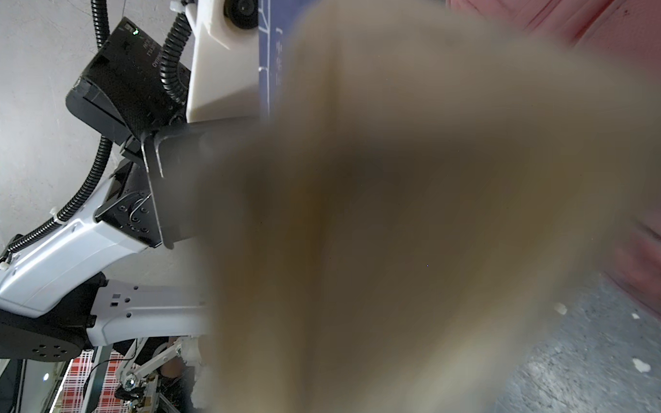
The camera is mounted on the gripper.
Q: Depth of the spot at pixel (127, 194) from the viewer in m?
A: 0.247 m
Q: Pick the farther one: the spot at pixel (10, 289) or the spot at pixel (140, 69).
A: the spot at pixel (10, 289)
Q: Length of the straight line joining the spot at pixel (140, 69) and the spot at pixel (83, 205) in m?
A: 0.139 m
